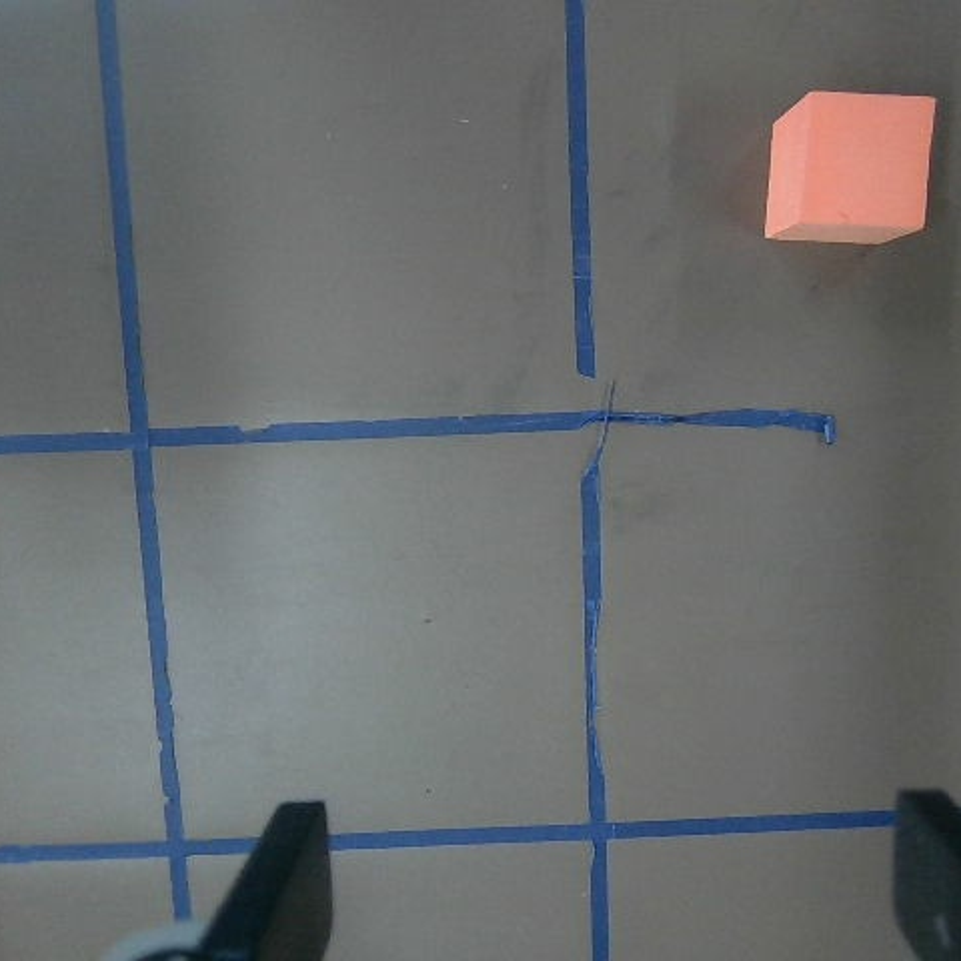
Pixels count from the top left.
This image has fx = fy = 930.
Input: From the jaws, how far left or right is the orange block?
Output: right 13.3 cm
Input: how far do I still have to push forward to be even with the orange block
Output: 29.2 cm
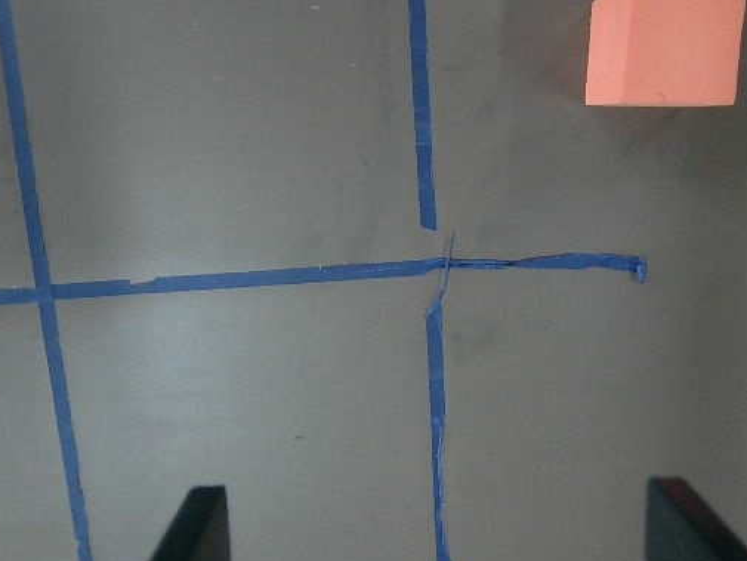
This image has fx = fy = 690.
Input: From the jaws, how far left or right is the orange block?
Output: right 13.1 cm
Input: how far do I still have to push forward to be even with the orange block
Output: 20.5 cm
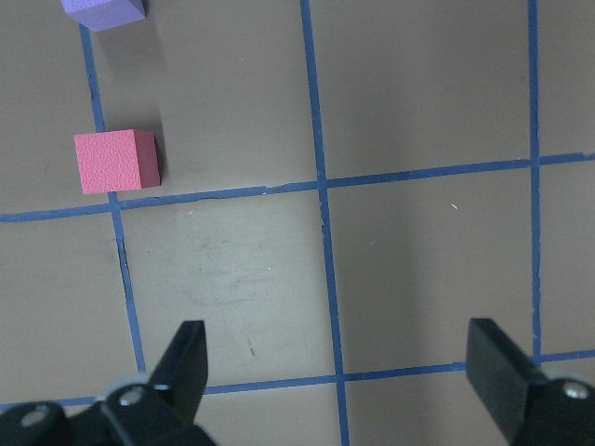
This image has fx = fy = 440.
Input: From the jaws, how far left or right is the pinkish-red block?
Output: left 20.5 cm
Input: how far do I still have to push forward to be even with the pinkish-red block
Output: 28.2 cm
